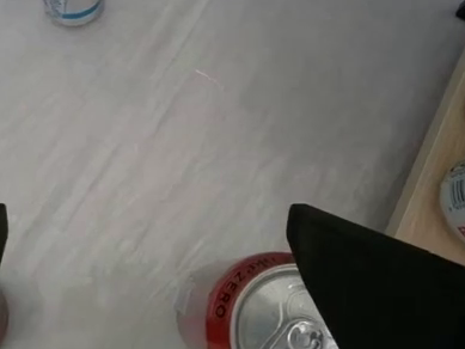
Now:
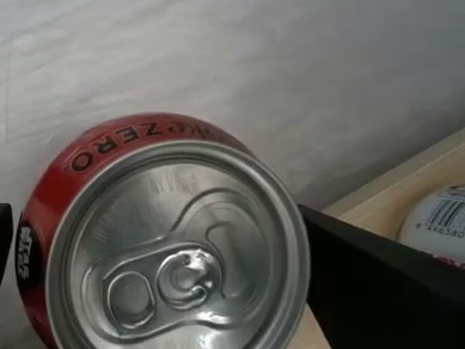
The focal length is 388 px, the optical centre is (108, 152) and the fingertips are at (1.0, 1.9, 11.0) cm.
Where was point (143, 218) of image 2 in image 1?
[265, 321]
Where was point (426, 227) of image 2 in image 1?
[455, 208]
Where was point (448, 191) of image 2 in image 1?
[450, 175]
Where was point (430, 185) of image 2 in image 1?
[439, 174]
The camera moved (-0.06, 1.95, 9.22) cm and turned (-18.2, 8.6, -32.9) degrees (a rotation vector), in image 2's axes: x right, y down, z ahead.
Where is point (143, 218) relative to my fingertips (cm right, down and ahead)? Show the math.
Same point in image 1: (265, 321)
Lens distortion: small
With the camera's turn undone = (265, 321) rotated by (18.2, -8.6, 32.9) degrees = (123, 225)
Parallax in x = 123 - 143 = -20 px
Pixels from centre = 123 - 108 = 15 px
Depth = (focal length · move right - pixels from centre · move ahead) / parallax = (388 · (-0.06) - 15 · 9.22) / (-20) = (-23.28 - 138.3) / (-20) = -161.58 / (-20) = 8.1 cm
Right of the camera = (x - centre x) · depth / focal length = (143 - 108) · 8.1 / 388 = 0.7 cm
Down from the camera = (y - centre y) · depth / focal length = (218 - 152) · 8.1 / 388 = 1.4 cm
Offset = (right, down, depth) - fingertips = (0.7, 1.4, 8.1) - (1.0, 1.9, 11.0) = (-0.3, -0.5, -2.9) cm
Between the fingers? maybe
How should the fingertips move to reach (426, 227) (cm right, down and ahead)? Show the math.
Same point in image 1: (455, 208)
Lens distortion: small
With the camera's turn undone = (455, 208) rotated by (18.2, -8.6, 32.9) degrees = (309, 229)
Parallax in x = 309 - 426 = -117 px
Pixels from centre = 309 - 108 = 201 px
Depth = (focal length · move right - pixels from centre · move ahead) / parallax = (388 · (-0.06) - 201 · 9.22) / (-117) = (-23.28 - 1853.22) / (-117) = -1876.5 / (-117) = 16.0 cm
Right of the camera ≈ 13.3 cm
Down from the camera ≈ 3.2 cm
Offset = (right, down, depth) - fingertips = (13.3, 3.2, 16.0) - (1.0, 1.9, 11.0) = (12.3, 1.3, 5.0) cm
Between the fingers? no
